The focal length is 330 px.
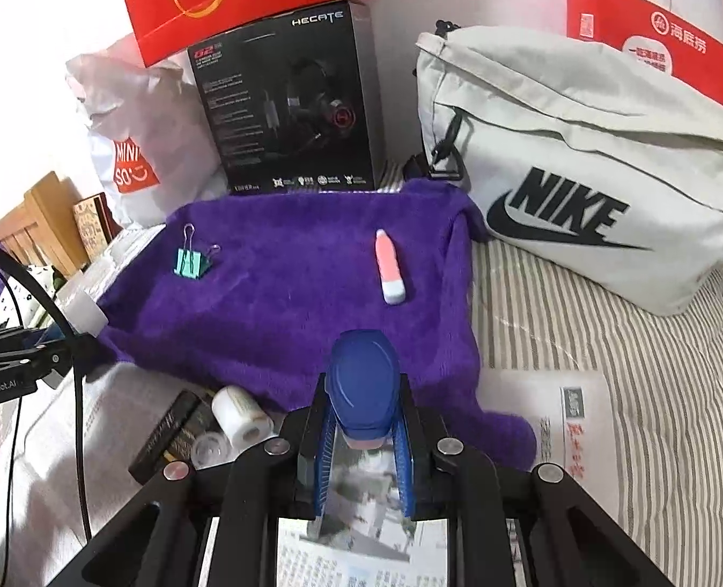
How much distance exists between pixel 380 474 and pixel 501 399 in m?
0.085

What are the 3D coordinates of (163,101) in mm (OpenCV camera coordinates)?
(-250, -244, 309)

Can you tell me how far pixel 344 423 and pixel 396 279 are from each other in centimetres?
16.7

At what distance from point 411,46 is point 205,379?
0.421 m

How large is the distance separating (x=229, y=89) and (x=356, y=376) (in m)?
0.385

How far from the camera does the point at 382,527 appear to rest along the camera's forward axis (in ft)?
0.463

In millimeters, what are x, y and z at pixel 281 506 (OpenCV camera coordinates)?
(-18, 48, 61)

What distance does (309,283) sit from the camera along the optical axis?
0.910 feet

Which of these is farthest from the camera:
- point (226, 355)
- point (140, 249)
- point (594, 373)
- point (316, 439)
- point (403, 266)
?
point (140, 249)

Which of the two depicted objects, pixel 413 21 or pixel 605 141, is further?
pixel 413 21

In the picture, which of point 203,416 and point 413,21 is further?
point 413,21

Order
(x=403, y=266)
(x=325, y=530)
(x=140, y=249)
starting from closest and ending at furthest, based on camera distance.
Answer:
1. (x=325, y=530)
2. (x=403, y=266)
3. (x=140, y=249)

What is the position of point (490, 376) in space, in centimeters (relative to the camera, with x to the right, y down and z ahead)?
(8.2, 5.2, 19.4)

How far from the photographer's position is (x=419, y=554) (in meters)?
0.127

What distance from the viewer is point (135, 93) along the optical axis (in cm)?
27.1

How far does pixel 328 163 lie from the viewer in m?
0.378

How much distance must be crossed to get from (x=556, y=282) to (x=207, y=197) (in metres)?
0.452

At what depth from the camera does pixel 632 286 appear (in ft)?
0.666

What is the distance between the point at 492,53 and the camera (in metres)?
0.199

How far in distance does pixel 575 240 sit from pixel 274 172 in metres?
0.358

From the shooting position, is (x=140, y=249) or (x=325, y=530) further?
(x=140, y=249)

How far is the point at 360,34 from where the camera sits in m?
0.275

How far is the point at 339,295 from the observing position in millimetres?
262
